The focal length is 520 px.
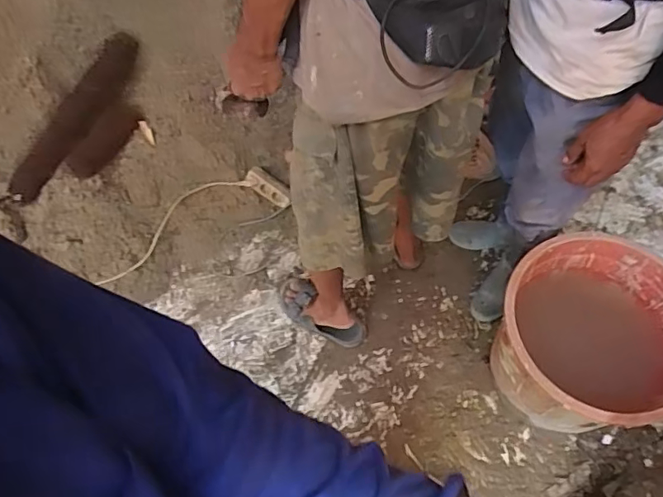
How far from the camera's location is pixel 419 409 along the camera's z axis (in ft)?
4.72

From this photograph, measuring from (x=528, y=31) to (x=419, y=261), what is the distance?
849 mm

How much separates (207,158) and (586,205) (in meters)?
1.32

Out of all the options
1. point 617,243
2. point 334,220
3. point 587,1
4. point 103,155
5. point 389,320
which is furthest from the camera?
point 103,155

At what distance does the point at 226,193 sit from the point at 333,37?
43.82 inches

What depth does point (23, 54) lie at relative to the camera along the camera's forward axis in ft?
5.74

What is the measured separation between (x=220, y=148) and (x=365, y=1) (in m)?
1.23

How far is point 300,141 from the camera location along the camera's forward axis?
0.97 meters

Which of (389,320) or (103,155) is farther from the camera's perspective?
(103,155)

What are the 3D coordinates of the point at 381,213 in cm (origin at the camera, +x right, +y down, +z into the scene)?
(10.3, -7.1, 105.6)

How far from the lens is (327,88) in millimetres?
816

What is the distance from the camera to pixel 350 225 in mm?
1039

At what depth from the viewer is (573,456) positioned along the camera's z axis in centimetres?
133.7

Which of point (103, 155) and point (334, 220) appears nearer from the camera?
point (334, 220)

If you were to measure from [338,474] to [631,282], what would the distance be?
44.97 inches

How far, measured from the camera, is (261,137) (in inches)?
71.65

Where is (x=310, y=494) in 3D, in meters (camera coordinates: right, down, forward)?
(-0.014, 0.165, 0.351)

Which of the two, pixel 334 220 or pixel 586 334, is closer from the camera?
pixel 334 220

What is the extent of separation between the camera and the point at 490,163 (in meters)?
1.69

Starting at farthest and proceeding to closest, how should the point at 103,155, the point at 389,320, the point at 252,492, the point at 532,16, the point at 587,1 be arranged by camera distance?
the point at 103,155, the point at 389,320, the point at 532,16, the point at 587,1, the point at 252,492

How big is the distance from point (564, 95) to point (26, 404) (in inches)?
33.69

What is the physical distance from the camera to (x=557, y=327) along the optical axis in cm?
138.9

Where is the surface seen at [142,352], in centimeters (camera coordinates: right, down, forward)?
(-11.1, 6.1, 31.6)
